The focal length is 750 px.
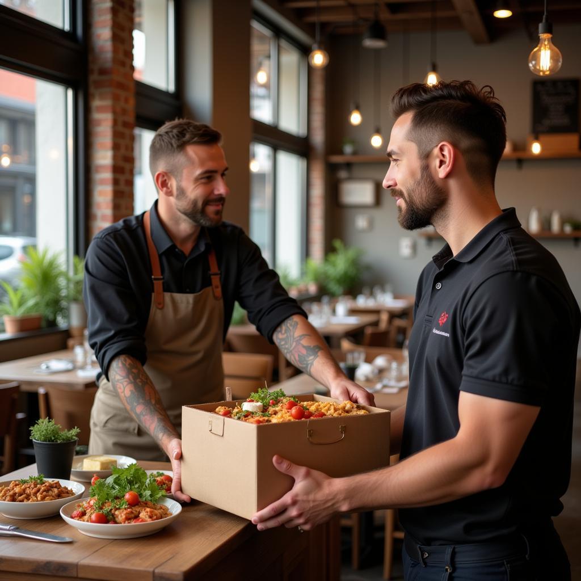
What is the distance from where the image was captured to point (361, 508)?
5.05 ft

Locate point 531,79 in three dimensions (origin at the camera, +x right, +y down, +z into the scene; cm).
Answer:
(301, -264, 941)

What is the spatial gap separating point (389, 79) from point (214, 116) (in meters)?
3.96

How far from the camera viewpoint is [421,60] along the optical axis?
387 inches

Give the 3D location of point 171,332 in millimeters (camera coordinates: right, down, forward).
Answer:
(-392, 139, 2473)

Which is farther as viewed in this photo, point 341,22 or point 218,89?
point 341,22

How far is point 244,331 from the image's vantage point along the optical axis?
242 inches

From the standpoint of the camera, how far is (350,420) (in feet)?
5.33

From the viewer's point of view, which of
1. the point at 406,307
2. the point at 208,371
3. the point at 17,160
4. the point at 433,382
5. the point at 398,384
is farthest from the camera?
the point at 406,307

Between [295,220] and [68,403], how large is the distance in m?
6.67

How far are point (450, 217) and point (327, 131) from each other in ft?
29.2

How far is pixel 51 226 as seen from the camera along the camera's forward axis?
5.33 meters

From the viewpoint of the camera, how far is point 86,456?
2.13 m

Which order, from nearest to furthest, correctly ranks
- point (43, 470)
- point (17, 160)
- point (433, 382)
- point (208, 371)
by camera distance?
1. point (433, 382)
2. point (43, 470)
3. point (208, 371)
4. point (17, 160)

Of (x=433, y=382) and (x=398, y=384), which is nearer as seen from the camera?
(x=433, y=382)

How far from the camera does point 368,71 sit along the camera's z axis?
1009 centimetres

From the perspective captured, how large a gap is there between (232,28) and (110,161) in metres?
2.45

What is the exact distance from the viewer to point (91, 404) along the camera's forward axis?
3.51 m

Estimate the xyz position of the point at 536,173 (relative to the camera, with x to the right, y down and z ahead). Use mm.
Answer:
(3081, -1460, 9430)

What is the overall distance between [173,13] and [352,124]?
405cm

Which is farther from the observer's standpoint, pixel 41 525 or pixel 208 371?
pixel 208 371

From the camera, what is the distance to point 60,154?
534 centimetres

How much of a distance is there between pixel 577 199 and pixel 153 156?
25.7 feet
